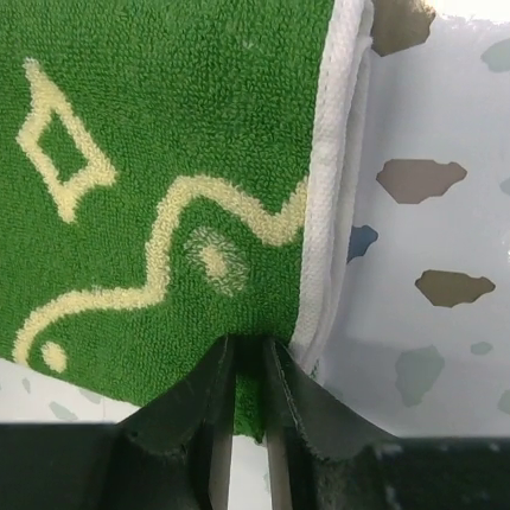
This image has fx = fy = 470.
fingertips to the green towel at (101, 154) ... 2.9 in
